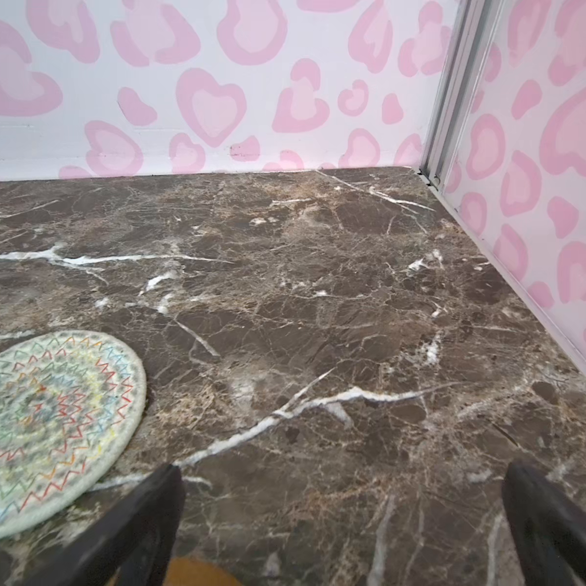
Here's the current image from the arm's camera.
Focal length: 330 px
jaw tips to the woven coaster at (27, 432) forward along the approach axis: 6 cm
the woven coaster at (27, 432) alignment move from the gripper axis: 16 cm to the left, 5 cm down
